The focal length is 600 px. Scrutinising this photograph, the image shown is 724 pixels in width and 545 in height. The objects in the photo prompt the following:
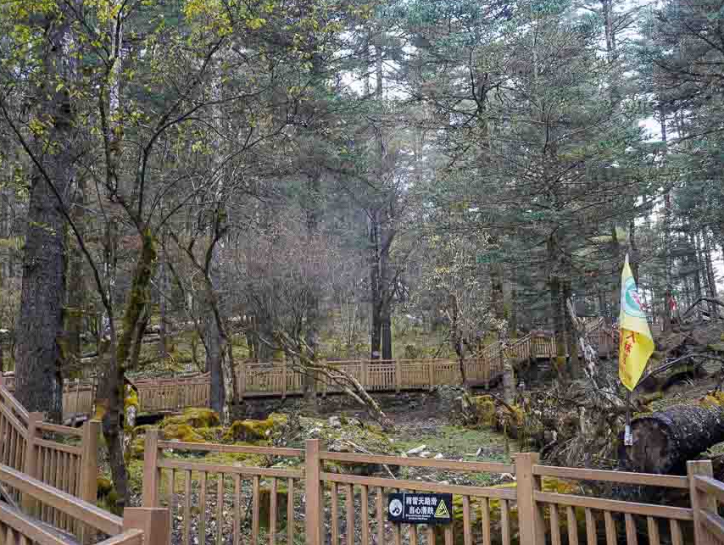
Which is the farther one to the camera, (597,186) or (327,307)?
(327,307)

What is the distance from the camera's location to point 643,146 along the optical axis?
1615 centimetres

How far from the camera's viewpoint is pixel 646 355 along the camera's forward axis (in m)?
4.91

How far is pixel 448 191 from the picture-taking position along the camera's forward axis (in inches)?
611

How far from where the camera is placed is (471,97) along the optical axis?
59.2 ft

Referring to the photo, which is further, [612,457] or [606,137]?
[606,137]

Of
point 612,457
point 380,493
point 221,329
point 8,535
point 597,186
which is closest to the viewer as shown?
point 8,535

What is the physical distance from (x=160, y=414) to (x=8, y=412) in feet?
34.2

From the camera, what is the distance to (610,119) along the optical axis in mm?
14802

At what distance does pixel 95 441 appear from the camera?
4346 millimetres

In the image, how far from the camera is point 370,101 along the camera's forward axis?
18.7 metres

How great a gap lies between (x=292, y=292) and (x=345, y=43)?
7522 millimetres

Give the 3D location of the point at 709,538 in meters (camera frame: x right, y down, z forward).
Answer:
(1.61, 1.24, 2.91)

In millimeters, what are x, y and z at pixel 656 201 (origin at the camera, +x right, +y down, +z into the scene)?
(7638, -1852, 16251)

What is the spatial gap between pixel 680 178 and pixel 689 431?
12.1 m

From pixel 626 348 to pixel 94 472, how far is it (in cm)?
431

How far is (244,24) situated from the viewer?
672 cm

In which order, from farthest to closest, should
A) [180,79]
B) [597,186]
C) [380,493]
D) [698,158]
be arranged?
[698,158] > [597,186] > [180,79] > [380,493]

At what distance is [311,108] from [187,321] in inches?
323

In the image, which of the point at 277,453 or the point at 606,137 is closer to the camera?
the point at 277,453

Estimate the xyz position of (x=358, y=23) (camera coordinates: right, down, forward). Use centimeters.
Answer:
(-14, -732, 1787)

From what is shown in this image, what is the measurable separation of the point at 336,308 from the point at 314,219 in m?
4.56

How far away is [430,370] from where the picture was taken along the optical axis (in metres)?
18.1
